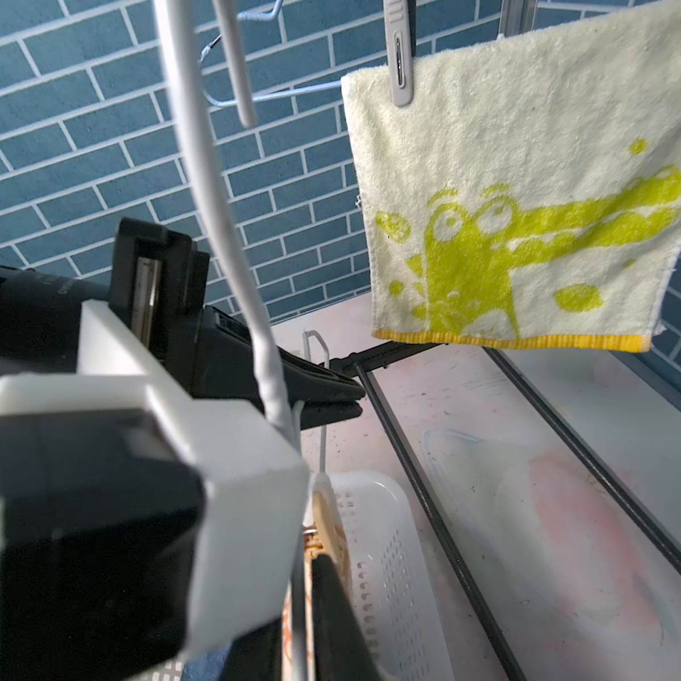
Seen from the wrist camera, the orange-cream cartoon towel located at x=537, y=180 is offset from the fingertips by 6.9 in to the right.
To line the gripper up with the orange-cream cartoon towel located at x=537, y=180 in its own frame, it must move 2.7 in up.
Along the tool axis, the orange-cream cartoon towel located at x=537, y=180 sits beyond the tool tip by 9.2 in.
